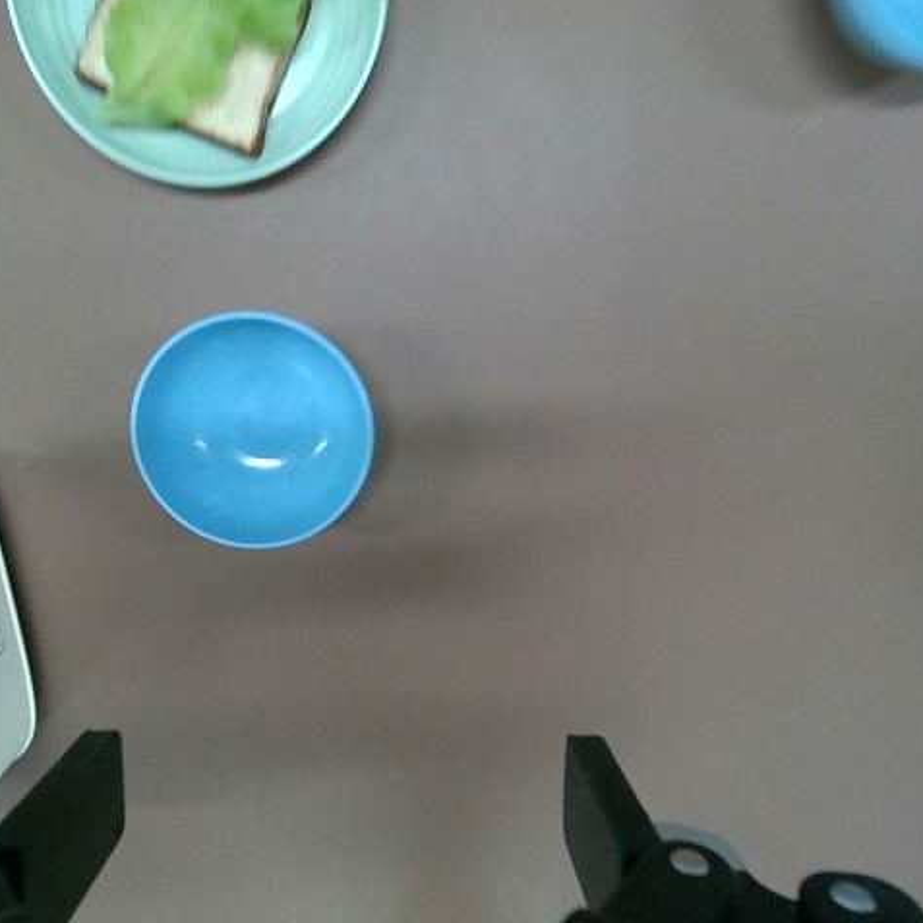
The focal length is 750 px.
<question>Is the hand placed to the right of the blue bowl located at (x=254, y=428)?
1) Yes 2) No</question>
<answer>1)</answer>
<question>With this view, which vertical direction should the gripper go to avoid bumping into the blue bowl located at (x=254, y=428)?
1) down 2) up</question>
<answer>1)</answer>
